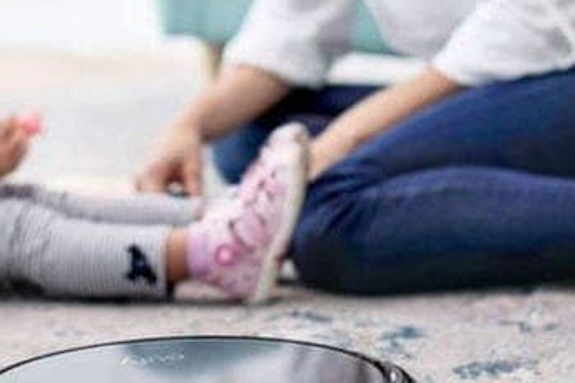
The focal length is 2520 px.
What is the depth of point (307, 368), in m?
1.748
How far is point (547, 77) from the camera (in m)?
2.313
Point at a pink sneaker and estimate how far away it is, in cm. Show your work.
Pixel: (254, 223)
Edge pixels: (221, 289), (300, 126)
Apparent span = √((300 - 221)² + (289 - 126)²) = 181 px
Physical span ≈ 16.1 cm
Depth = focal length · physical span / apparent span = 2520 · 16.1 / 181 = 224.2 cm
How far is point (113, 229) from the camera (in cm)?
231.3
